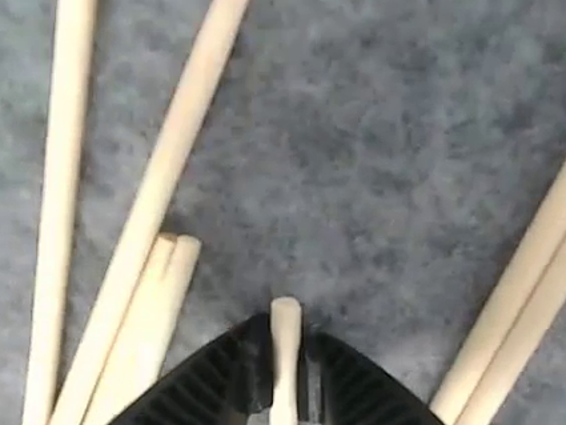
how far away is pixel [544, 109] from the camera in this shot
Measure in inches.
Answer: 3.9 in
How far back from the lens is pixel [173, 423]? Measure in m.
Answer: 0.096 m
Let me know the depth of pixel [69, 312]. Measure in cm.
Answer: 12.3 cm
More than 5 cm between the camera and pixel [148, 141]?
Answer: yes
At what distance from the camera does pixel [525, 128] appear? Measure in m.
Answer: 0.100 m
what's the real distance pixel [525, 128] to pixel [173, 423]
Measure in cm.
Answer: 7.5 cm
